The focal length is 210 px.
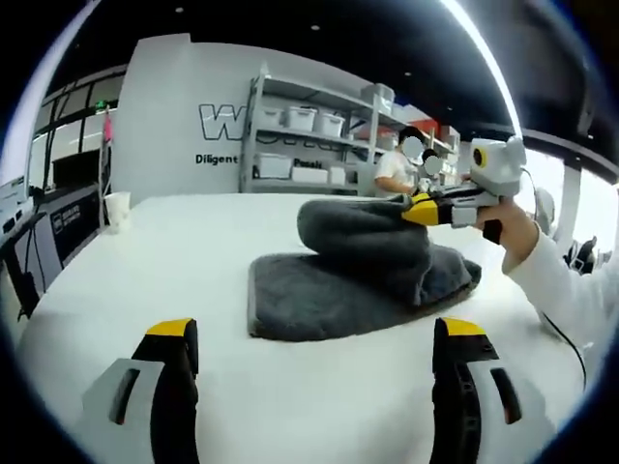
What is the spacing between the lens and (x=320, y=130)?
7.048ft

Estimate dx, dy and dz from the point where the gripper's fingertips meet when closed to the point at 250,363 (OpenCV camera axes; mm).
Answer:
(-48, 55, 10)

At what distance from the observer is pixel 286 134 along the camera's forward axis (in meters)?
2.54

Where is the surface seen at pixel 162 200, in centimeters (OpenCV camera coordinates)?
(-60.9, -12.9, 65.7)

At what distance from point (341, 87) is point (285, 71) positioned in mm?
956

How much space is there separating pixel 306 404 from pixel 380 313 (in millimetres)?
129

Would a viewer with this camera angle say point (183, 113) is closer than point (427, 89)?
Yes

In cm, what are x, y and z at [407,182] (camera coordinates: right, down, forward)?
(77.1, -41.3, 152.3)

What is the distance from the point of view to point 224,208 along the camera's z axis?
1.988 ft

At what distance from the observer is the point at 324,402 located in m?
0.11

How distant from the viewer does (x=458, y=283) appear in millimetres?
237

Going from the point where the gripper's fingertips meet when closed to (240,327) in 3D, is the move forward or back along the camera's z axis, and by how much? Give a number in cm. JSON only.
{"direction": "forward", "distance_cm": 4.9}

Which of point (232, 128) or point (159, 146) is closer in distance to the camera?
point (159, 146)

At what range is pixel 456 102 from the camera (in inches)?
109.93

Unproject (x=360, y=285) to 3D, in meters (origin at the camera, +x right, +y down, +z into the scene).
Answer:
(0.059, 0.067, 0.249)

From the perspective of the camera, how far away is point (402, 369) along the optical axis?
0.451 ft

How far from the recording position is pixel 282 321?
0.17m

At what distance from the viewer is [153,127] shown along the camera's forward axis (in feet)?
5.24

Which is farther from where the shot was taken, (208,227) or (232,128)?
(232,128)

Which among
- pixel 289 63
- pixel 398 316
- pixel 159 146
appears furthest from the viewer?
pixel 289 63

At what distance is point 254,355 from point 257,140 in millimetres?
2674

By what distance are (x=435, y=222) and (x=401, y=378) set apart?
182mm

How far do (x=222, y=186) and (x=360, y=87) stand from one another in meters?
2.73

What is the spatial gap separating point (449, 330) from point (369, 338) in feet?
0.38

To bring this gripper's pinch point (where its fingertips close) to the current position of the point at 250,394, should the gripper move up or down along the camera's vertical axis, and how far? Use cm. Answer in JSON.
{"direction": "down", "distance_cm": 6.5}

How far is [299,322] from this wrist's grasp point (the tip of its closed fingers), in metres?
0.06

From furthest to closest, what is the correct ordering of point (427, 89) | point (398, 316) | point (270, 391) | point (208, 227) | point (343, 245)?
point (427, 89) → point (208, 227) → point (343, 245) → point (398, 316) → point (270, 391)
